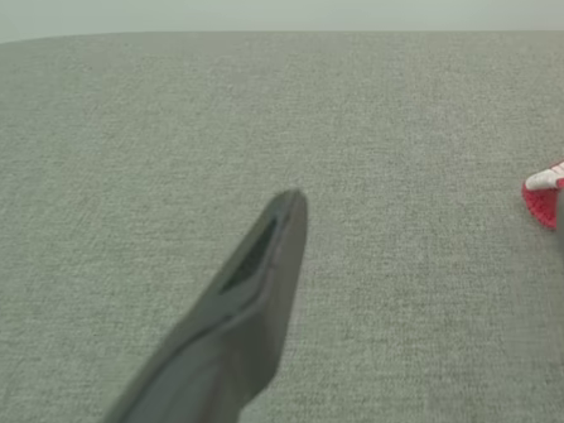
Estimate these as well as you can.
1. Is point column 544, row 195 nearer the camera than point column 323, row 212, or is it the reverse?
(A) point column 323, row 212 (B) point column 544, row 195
B
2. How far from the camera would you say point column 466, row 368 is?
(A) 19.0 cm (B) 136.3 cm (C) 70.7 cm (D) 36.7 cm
A
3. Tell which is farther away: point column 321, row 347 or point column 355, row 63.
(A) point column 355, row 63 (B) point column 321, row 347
A
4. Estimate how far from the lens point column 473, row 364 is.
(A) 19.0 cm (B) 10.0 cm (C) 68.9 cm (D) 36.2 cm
A
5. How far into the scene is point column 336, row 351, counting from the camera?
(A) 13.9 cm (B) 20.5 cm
B
